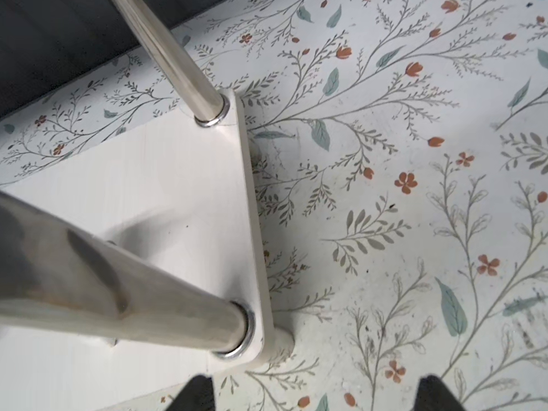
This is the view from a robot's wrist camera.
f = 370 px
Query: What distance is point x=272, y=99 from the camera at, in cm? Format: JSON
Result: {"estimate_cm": 36.9}
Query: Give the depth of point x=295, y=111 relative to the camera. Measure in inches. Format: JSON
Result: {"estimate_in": 13.8}
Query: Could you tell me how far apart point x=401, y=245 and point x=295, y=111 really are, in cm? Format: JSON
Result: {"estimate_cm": 15.9}
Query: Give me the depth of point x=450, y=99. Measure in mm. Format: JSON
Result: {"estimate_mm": 287}
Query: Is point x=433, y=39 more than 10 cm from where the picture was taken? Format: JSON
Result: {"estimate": true}
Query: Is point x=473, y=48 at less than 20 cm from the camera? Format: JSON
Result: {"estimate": false}
